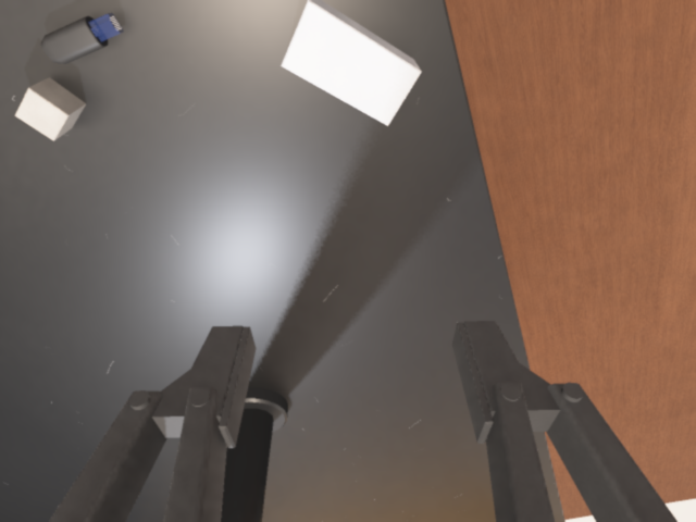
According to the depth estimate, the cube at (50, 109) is 27 cm from the camera.
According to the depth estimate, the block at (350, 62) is 25 cm from the camera.
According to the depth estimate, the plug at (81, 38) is 25 cm from the camera.
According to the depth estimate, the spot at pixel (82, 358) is 48 cm from the camera.
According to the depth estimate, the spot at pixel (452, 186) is 34 cm from the camera.
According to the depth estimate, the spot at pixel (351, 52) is 24 cm from the camera.
